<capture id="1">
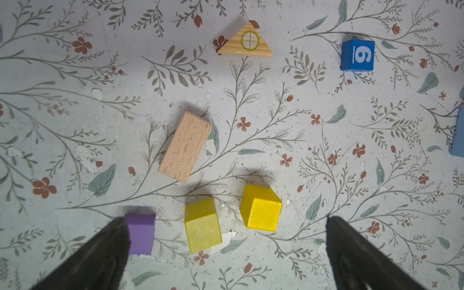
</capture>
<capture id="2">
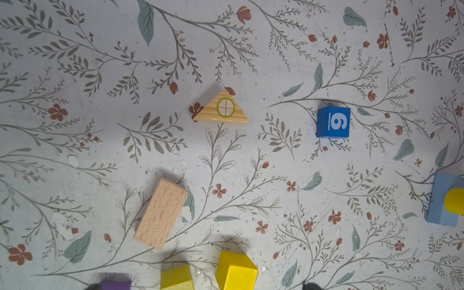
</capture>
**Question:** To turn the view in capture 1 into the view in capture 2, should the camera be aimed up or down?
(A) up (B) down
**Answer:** A

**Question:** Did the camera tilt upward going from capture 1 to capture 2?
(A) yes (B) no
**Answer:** A

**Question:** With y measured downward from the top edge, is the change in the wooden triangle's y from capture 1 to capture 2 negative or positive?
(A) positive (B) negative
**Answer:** A

